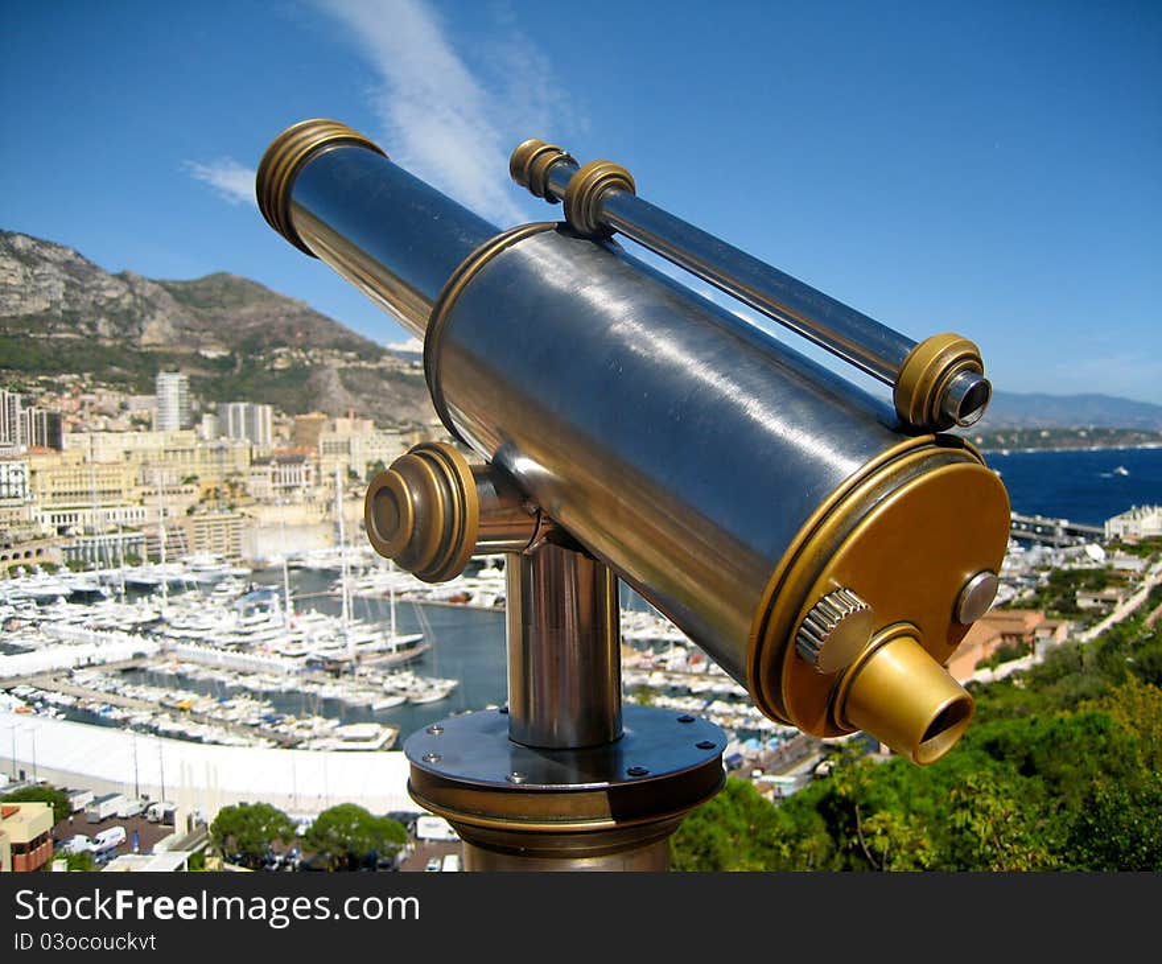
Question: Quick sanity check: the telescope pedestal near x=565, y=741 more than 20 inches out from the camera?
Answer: yes

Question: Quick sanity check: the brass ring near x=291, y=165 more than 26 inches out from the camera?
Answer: yes

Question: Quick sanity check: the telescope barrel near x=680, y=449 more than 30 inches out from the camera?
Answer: yes

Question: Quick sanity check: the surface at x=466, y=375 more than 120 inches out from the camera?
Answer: no

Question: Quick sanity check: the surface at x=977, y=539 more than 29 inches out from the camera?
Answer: yes

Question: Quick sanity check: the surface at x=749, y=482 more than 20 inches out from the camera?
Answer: yes

